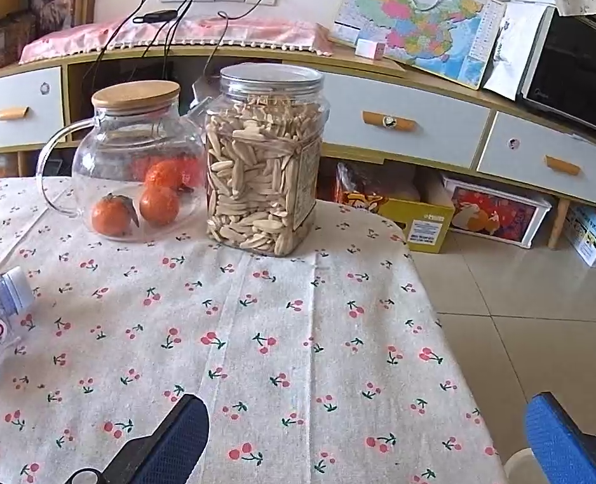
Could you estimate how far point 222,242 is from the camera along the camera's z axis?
35.2cm

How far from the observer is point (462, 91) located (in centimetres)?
83.5

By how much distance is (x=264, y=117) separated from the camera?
0.290 metres

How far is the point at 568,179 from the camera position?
2.901ft

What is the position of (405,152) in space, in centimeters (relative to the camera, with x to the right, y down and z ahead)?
(24.8, -21.8, 89.3)

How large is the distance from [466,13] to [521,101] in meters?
0.307

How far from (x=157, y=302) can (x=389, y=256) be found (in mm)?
214

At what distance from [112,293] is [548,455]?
301mm

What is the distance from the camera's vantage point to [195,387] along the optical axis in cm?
22.7

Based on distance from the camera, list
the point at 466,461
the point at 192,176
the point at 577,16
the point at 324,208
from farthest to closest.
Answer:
the point at 577,16 → the point at 324,208 → the point at 192,176 → the point at 466,461

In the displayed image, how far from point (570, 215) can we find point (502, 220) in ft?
1.214

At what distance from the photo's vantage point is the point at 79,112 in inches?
33.87

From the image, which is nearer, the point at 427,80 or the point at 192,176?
the point at 192,176

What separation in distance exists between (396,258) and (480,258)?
70.7 cm

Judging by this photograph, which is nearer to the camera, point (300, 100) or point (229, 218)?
point (300, 100)

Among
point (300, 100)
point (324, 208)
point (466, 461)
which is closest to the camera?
point (466, 461)

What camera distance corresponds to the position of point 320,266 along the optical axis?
334mm

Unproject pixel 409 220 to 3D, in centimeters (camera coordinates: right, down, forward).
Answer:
(26.2, -5.5, 90.5)

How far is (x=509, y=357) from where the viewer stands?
2.225 feet

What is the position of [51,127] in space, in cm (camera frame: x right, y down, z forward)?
(-65.2, -31.1, 84.3)

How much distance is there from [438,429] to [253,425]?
0.383 feet

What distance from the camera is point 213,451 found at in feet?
0.635
